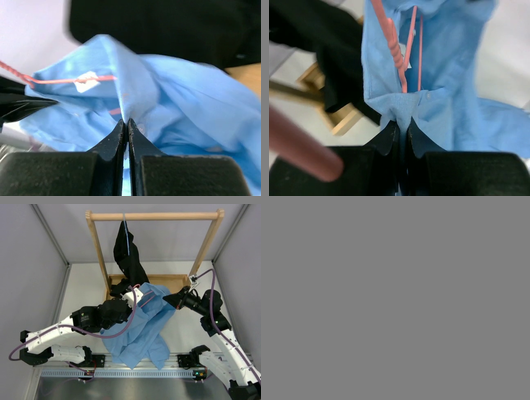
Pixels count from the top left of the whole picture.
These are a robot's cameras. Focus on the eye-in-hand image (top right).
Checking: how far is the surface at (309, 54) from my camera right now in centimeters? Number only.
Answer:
59.9
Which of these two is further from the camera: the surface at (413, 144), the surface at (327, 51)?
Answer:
surface at (327, 51)
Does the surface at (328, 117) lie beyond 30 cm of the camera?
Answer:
Yes
